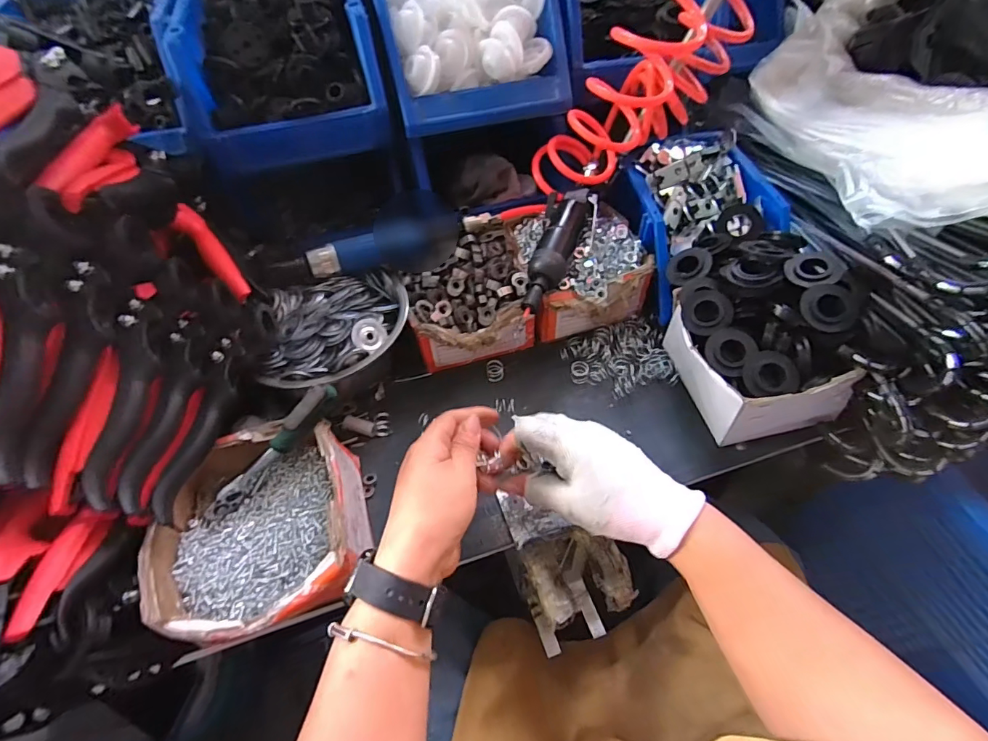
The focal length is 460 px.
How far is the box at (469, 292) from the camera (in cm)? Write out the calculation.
Opposite edges: (479, 220), (512, 353)
True size parallel to the image plane ≈ 15.9 cm
Apparent size = sqrt((512 - 479)^2 + (353 - 220)^2) = 137 px
Depth = focal length * true size / apparent size = 460 * 15.9 / 137 = 53.4 cm
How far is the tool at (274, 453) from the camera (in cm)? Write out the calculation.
Opposite edges: (331, 386), (211, 520)
True size parallel to the image plane ≈ 15.7 cm
Apparent size = sqrt((331 - 211)^2 + (520 - 386)^2) = 180 px
Depth = focal length * true size / apparent size = 460 * 15.7 / 180 = 40.1 cm
